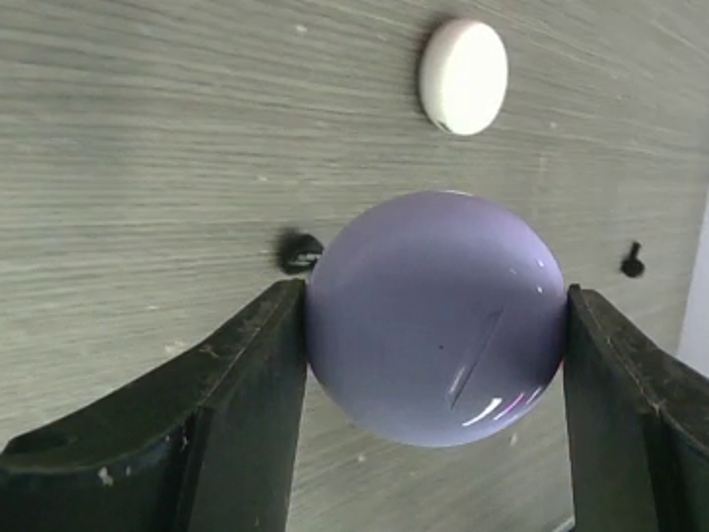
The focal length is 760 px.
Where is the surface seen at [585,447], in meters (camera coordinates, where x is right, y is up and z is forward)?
(0.036, -0.028, 0.117)

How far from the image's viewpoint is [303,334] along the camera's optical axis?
0.471 ft

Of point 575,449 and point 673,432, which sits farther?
point 575,449

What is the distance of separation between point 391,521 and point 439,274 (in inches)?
10.89

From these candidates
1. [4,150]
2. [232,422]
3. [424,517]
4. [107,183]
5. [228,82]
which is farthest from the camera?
[424,517]

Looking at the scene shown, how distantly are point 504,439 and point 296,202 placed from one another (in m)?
0.249

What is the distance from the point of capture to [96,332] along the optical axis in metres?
0.228

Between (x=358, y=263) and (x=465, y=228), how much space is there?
2.0 cm

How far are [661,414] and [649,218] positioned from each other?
1.796 ft

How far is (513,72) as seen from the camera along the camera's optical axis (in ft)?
1.233

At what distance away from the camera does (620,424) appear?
3.75 inches

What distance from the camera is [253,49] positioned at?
0.809ft

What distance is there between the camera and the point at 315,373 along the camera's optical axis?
0.144 m

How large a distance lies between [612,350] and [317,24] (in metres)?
0.193

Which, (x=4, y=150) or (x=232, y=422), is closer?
(x=232, y=422)

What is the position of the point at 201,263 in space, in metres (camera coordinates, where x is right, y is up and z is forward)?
(-0.048, 0.001, 0.251)

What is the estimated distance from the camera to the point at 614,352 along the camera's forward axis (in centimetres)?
10.4

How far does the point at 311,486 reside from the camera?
324 mm

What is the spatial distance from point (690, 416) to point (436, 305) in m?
0.057

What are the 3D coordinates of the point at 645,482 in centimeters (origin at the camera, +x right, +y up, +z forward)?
(3.3, -2.4, 8.3)

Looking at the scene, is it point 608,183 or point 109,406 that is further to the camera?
point 608,183

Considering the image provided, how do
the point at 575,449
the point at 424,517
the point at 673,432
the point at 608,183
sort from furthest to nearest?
the point at 608,183
the point at 424,517
the point at 575,449
the point at 673,432

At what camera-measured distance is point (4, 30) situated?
0.617ft
